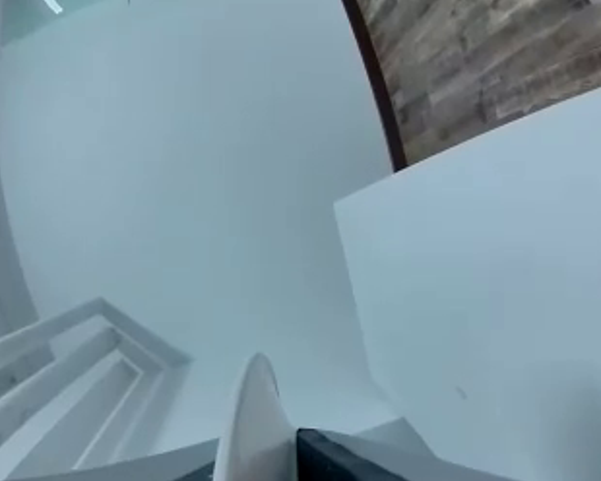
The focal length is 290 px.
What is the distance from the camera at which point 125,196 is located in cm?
155.0

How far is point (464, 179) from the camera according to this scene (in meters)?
0.334

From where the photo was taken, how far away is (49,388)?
876 mm

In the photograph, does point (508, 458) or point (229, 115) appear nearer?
point (508, 458)

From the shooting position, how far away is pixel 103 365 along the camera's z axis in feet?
4.670

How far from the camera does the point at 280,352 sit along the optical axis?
170.5 centimetres

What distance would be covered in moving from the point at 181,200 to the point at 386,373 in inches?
54.62

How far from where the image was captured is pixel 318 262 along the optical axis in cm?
172.7

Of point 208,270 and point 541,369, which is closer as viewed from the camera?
point 541,369

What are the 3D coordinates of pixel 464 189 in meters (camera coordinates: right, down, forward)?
(0.199, -0.067, 0.337)

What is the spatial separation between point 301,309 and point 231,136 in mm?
1084

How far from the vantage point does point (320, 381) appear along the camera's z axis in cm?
107.6

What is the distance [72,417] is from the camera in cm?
92.4

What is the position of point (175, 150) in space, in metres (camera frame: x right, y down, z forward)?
(-0.700, -0.529, 1.588)

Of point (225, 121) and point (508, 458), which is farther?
point (225, 121)

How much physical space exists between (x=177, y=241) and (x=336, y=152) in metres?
1.054

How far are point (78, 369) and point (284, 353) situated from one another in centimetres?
115.6

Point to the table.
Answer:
[520,309]
